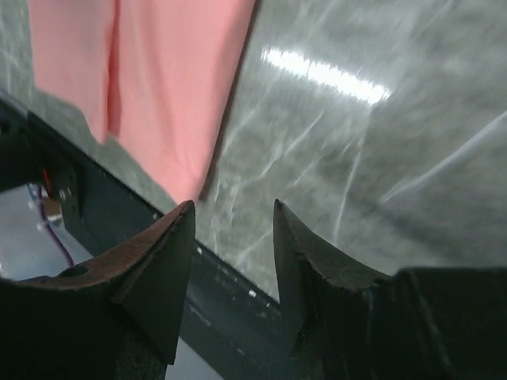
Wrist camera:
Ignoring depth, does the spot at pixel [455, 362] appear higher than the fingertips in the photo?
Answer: no
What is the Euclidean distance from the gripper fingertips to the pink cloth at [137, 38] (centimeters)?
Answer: 14.8
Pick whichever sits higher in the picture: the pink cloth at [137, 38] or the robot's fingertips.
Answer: the pink cloth at [137, 38]
